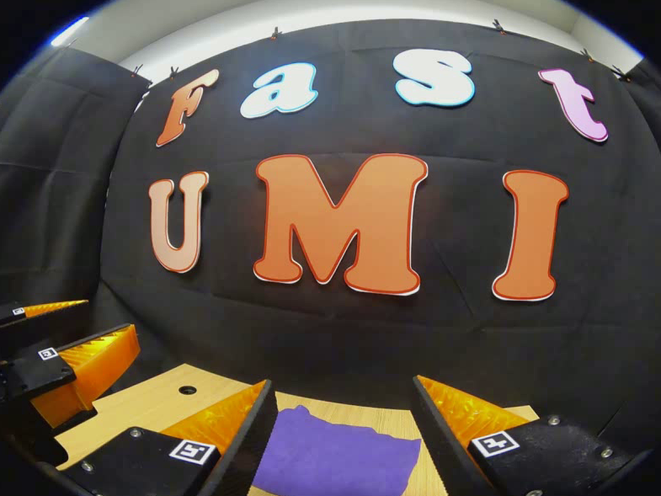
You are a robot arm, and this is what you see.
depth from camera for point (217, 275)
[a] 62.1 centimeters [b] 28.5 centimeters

a

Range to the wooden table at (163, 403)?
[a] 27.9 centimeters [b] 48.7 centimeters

b

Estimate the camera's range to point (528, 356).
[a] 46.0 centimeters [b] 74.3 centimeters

a

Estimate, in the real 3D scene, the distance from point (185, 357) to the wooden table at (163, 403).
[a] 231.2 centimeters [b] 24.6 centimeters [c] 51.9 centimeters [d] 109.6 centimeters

b

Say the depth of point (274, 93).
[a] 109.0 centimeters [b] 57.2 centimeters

b

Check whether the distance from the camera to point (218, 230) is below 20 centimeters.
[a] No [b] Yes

a

